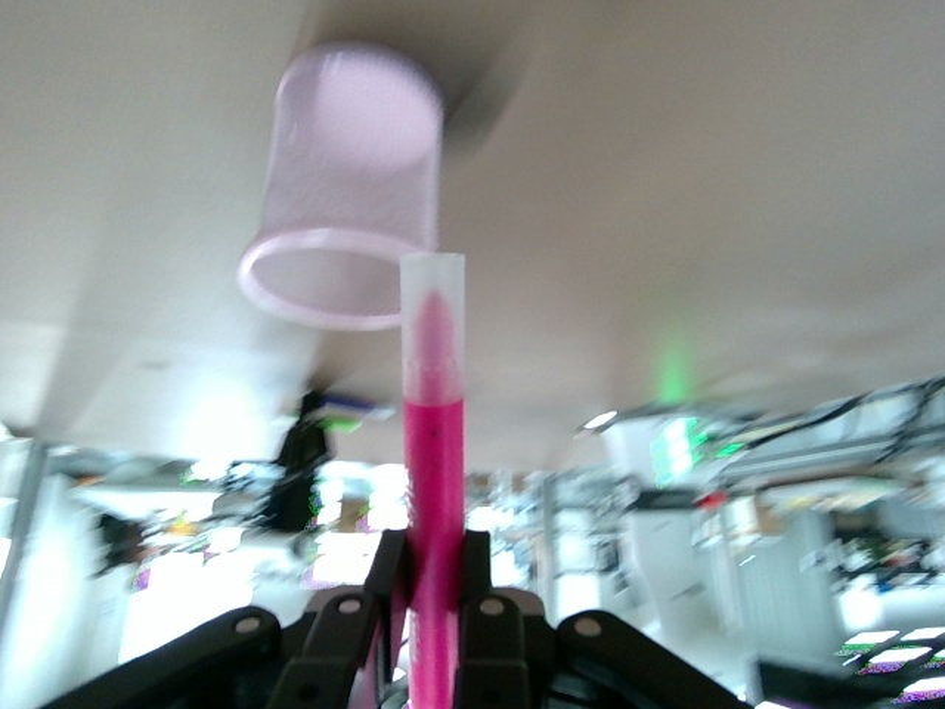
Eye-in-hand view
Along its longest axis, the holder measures 0.138 m.
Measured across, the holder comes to 0.075 m.
